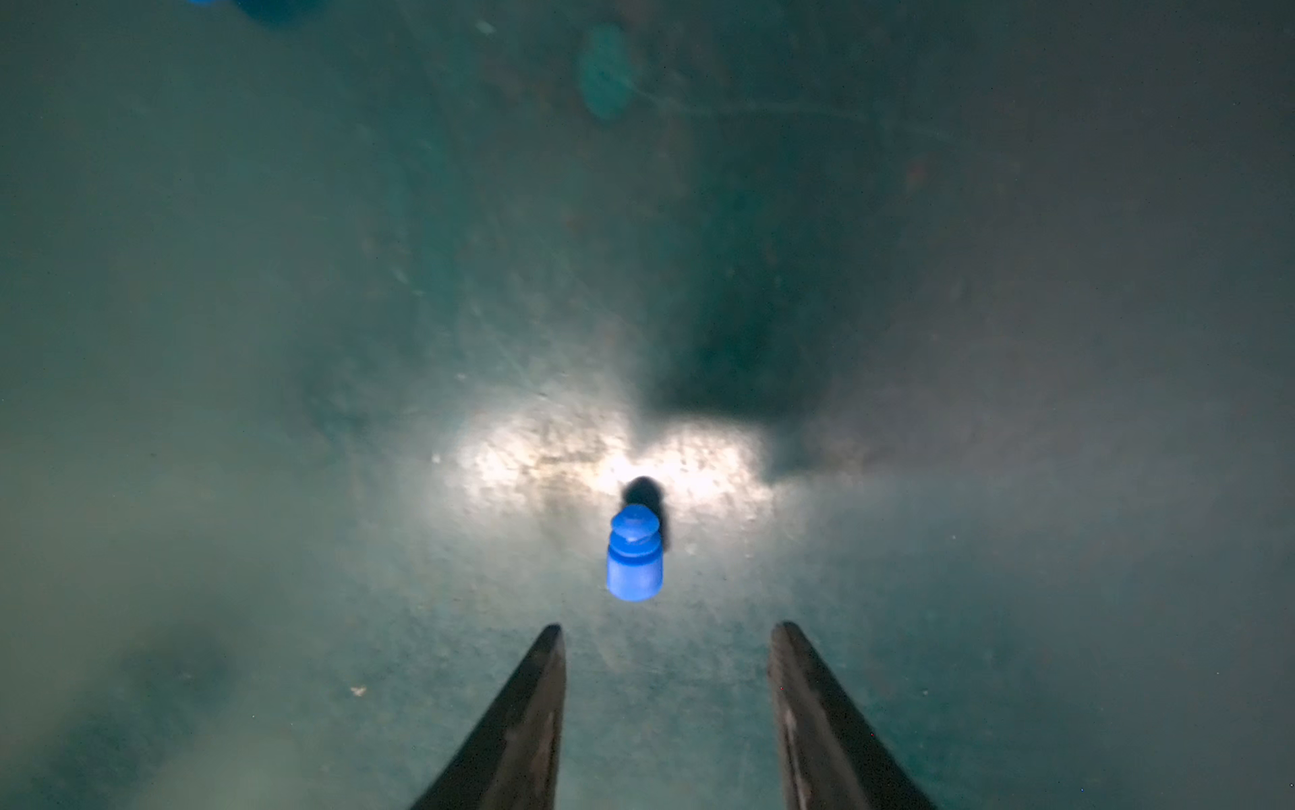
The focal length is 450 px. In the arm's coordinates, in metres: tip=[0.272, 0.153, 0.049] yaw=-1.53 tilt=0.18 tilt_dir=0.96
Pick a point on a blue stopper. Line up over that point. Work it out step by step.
Blue stopper: at (636, 572)
Going straight down, the gripper lands at: (684, 538)
Error right in the picture ≈ -0.011 m
Error up in the picture ≈ -0.004 m
Picture right, in the arm's axes = (cos(yaw), sin(yaw)) = (cos(-1.53), sin(-1.53)) = (0.041, -0.999)
Picture up, in the arm's axes = (-sin(yaw), cos(yaw)) = (0.999, 0.041)
Move = error right × picture right + error up × picture up = -0.011 × (0.041, -0.999) + (-0.004) × (0.999, 0.041) = (-0.004, 0.011) m
New position = tip + move = (0.272, 0.153) + (-0.004, 0.011) = (0.268, 0.164) m
Length of the move = √((-0.004)² + 0.011²) = 0.012 m
Lined up already (within 0.02 m)? 0.012 < 0.02, so yes
